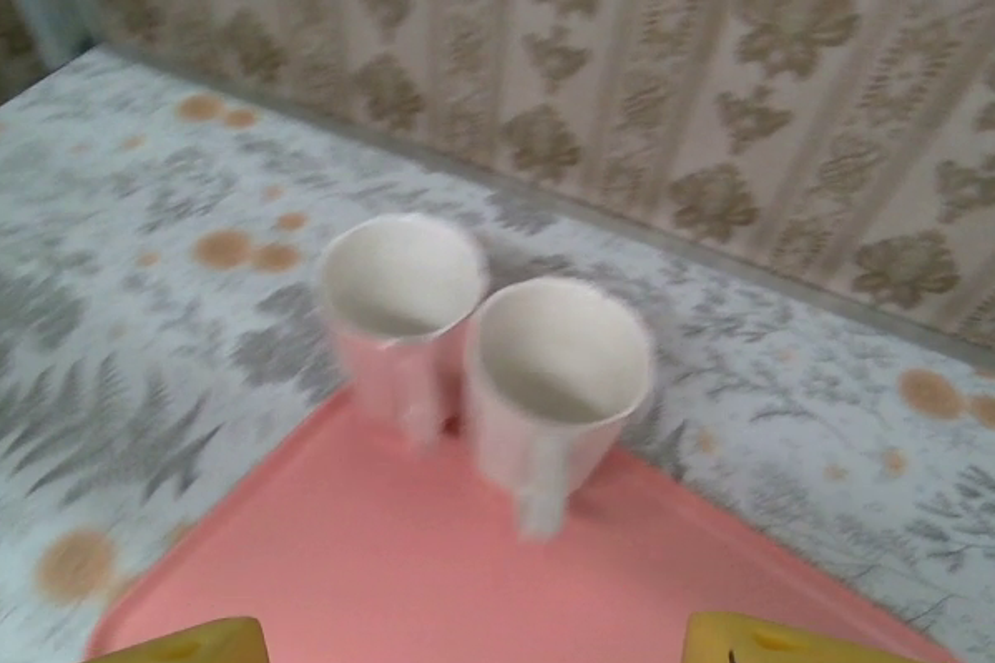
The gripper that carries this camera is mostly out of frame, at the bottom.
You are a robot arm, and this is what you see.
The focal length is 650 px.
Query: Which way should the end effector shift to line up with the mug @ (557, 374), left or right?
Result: right
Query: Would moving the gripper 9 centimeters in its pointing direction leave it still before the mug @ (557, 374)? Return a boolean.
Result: true
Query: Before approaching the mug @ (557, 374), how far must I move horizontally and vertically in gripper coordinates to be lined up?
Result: right by 4.5 centimeters / down by 5.6 centimeters
